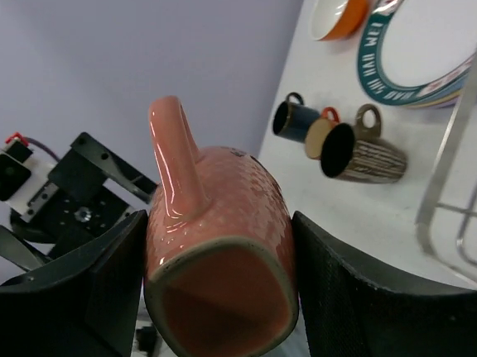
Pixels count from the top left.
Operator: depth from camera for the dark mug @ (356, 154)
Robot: 34.9 centimetres.
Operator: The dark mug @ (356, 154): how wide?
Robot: 7.6 centimetres.
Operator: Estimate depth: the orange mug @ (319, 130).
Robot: 48.7 centimetres.
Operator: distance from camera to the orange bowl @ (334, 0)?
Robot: 57.2 centimetres.
